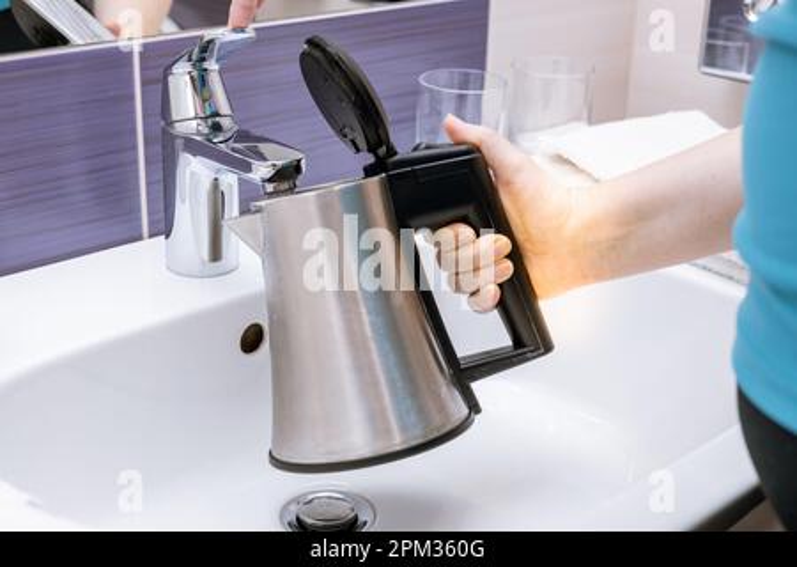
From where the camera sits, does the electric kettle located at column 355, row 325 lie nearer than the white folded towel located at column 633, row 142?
Yes.

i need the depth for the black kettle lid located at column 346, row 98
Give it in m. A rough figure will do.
Close to 1.06 metres.

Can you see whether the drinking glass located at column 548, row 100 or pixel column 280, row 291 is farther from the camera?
My answer is the drinking glass located at column 548, row 100.

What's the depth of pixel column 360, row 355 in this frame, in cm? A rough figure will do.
108 centimetres or so.

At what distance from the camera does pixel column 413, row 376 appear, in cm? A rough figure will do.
Roughly 109 centimetres from the viewpoint.

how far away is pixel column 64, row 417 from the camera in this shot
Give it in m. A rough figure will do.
1.17 metres.

